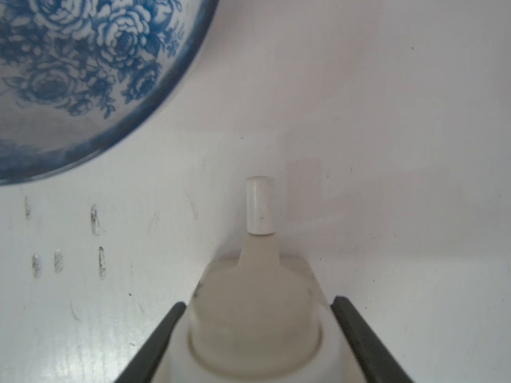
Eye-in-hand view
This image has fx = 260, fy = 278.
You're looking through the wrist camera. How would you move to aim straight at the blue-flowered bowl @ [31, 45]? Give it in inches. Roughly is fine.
Left: 3 inches and up: 3 inches

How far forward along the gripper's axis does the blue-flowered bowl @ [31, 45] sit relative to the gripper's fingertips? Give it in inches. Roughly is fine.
About 2 inches

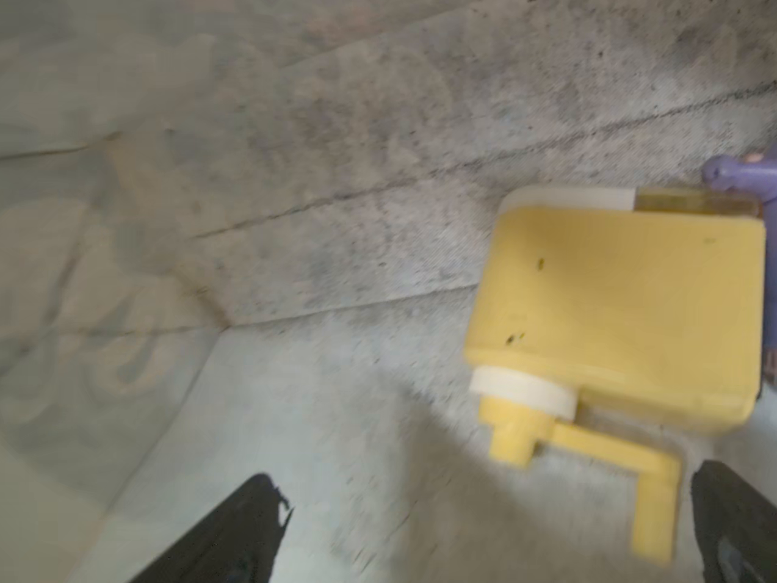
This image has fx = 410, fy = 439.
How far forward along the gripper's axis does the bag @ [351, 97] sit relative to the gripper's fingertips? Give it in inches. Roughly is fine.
About 5 inches

